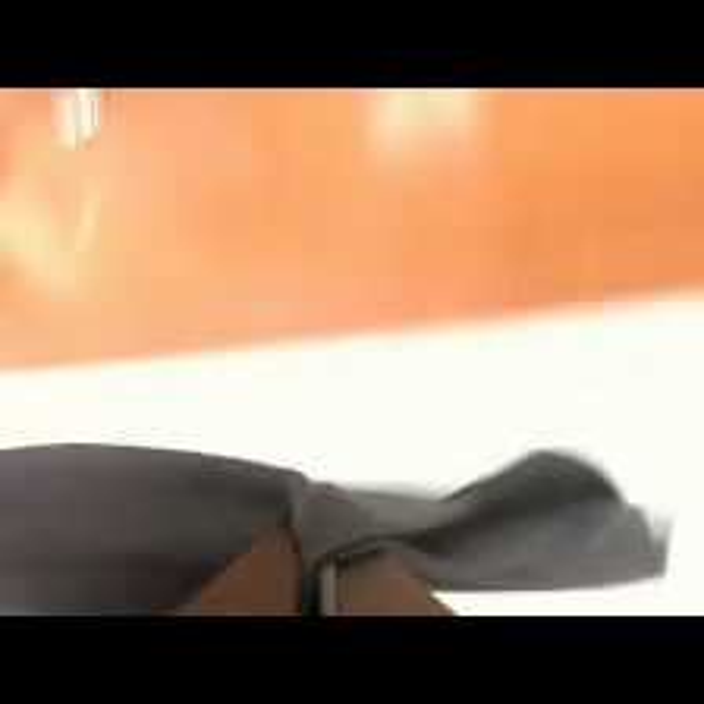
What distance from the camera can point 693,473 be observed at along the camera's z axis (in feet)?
1.70

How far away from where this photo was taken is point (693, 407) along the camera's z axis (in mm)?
533

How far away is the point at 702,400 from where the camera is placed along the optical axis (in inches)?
20.88

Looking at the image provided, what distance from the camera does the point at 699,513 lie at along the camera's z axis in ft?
1.66

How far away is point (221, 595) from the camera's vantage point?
0.451 ft

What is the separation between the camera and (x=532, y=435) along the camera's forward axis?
58.3 centimetres

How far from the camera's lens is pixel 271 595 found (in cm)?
13.9
